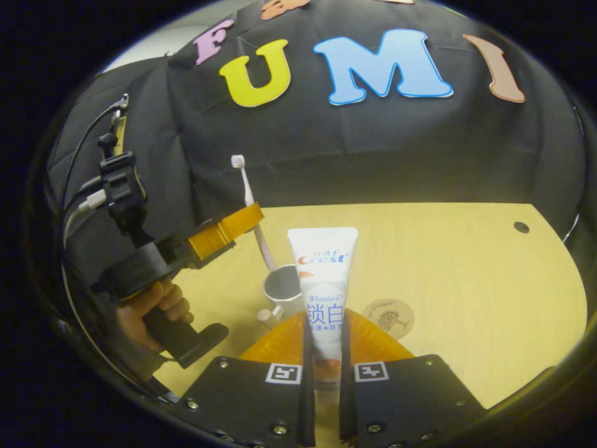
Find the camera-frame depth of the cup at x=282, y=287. 30.7 centimetres
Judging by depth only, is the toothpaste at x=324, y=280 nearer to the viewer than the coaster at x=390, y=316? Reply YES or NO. YES
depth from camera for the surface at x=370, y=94 42.4 centimetres
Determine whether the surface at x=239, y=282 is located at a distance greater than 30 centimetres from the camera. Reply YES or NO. YES
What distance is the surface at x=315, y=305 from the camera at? 11.6 centimetres
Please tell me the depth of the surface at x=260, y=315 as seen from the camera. 22.4 centimetres
